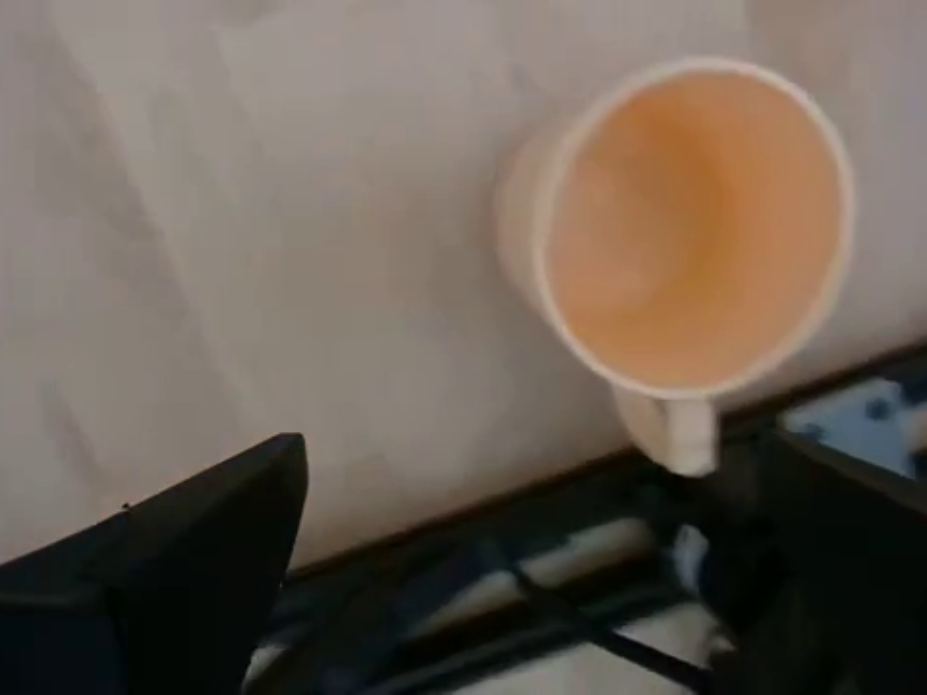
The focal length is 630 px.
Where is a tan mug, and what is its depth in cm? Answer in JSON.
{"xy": [674, 192], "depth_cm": 24.3}
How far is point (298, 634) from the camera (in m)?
0.256
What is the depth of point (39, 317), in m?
0.229
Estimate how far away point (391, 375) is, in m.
0.251
